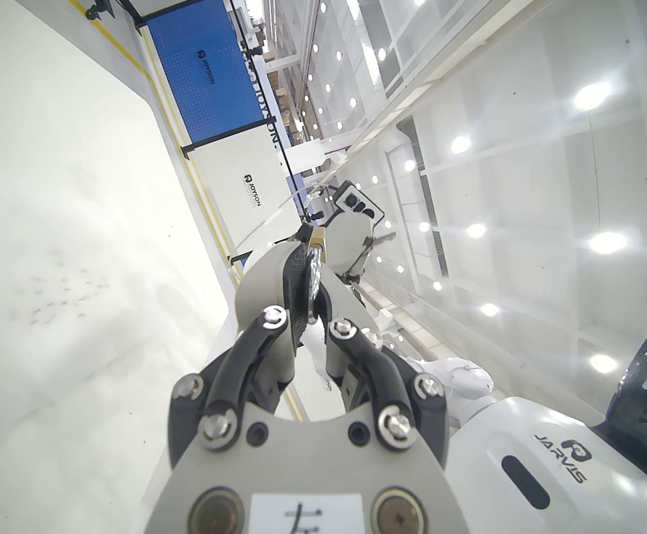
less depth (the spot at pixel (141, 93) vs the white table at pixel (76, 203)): the white table at pixel (76, 203)
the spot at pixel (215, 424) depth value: 59 mm
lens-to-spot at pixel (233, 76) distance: 2572 mm
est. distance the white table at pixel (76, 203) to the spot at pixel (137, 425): 275 mm
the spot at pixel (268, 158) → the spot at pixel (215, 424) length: 3109 mm
